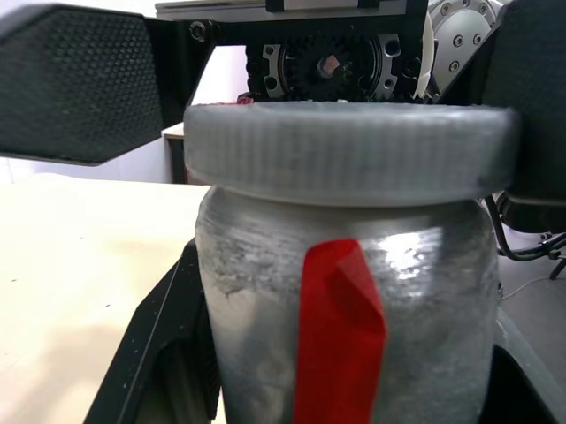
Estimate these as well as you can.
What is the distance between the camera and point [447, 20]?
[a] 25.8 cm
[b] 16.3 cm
b
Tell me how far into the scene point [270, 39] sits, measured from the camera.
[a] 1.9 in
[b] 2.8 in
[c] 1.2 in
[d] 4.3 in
d
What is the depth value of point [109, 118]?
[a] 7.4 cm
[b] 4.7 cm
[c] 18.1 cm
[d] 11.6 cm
a
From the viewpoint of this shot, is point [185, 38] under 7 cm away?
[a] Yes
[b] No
b
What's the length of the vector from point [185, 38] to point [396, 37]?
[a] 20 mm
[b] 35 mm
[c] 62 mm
c
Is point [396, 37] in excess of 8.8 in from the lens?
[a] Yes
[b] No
b
